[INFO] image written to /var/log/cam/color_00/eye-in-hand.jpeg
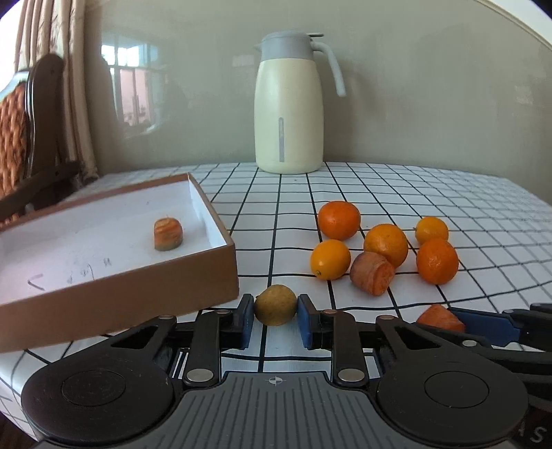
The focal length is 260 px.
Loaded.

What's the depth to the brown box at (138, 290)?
~14.3 cm
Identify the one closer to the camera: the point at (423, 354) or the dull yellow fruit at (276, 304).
The point at (423, 354)
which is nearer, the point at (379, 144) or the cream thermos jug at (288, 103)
The cream thermos jug at (288, 103)
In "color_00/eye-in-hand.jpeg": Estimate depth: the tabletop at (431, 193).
~37.1 cm
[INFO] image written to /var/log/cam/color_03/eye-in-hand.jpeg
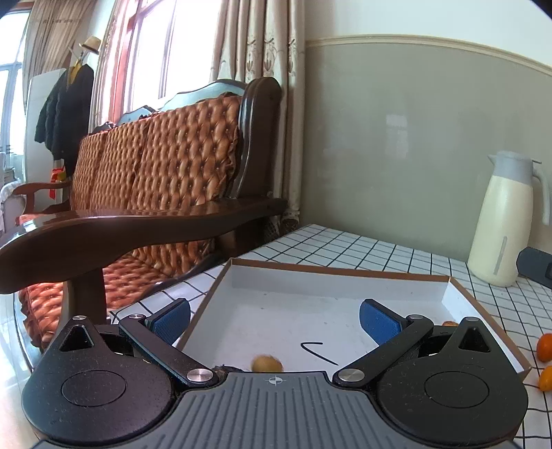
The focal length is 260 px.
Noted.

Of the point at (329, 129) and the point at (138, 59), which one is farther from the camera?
The point at (138, 59)
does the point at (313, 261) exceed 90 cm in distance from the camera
No
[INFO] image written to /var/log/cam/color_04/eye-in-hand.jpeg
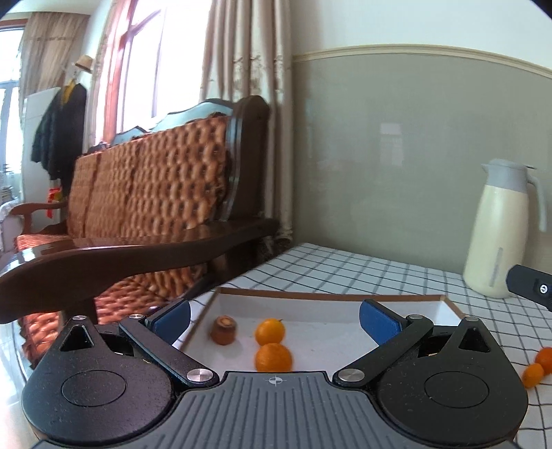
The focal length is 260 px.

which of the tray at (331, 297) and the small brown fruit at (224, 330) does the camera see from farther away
The tray
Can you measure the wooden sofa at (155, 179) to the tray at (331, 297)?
~67.2 cm
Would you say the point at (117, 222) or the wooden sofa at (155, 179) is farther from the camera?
The point at (117, 222)
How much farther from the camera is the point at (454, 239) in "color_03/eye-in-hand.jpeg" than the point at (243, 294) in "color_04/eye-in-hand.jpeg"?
19.2 cm
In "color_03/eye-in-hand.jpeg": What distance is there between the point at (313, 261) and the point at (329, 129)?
~39.3 cm
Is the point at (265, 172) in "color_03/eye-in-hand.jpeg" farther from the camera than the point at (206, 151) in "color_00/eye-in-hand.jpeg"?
Yes
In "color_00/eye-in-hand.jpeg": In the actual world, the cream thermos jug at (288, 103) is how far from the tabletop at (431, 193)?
~28.4 cm
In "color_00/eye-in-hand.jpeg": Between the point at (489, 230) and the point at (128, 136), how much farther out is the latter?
~29.8 cm
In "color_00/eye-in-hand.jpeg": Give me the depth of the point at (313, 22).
~41.8 cm
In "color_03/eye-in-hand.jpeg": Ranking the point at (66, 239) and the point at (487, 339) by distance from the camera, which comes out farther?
The point at (66, 239)
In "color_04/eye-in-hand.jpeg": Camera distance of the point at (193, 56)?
~95.8 cm
